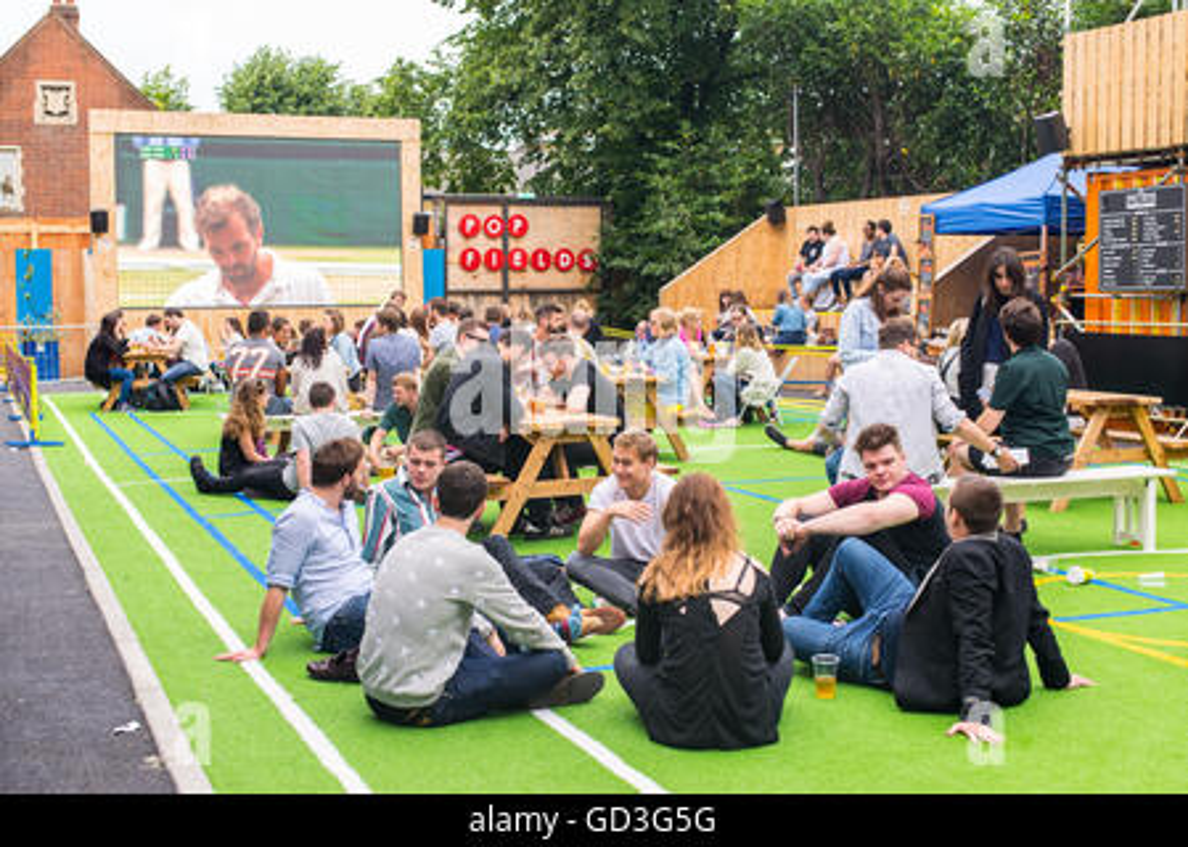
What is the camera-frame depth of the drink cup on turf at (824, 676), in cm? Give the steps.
Edge pixels: (824, 653), (824, 699)
Actual size parallel to the image plane ≈ 20.9 cm
Size in pixels = 699 - 653 = 46 px
Focal length ≈ 1410 px
Distance = focal length * actual size / size in pixels = 1410 * 20.9 / 46 = 640.6 cm
